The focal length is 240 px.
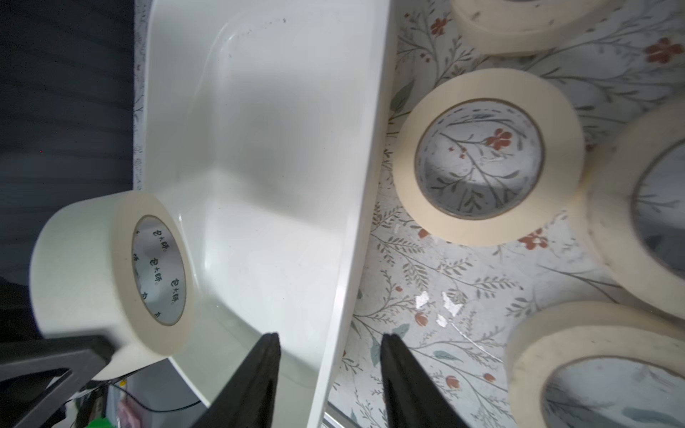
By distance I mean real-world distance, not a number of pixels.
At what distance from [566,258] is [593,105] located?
10.2cm

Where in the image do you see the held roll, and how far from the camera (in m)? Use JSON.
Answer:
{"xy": [92, 266], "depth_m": 0.132}

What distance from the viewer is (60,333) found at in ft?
0.431

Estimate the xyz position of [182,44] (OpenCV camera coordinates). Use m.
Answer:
(-0.215, -0.223, 0.346)

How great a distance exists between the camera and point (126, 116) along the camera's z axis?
1.863ft

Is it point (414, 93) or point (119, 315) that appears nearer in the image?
point (119, 315)

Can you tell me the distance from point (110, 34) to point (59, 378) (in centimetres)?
67.9

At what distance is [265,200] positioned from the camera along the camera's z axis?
34.0 centimetres

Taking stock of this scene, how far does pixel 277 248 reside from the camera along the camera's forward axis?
33.3cm

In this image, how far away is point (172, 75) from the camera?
1.146 feet

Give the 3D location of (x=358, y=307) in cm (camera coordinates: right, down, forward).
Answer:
(3.1, 10.4, 27.5)

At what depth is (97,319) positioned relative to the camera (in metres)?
0.133

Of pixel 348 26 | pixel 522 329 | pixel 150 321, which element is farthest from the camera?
pixel 348 26

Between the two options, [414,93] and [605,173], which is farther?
[414,93]

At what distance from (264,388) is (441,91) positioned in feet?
0.684

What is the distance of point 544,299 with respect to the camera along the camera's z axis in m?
0.187

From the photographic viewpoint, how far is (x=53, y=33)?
0.459 meters

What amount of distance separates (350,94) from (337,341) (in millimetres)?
223
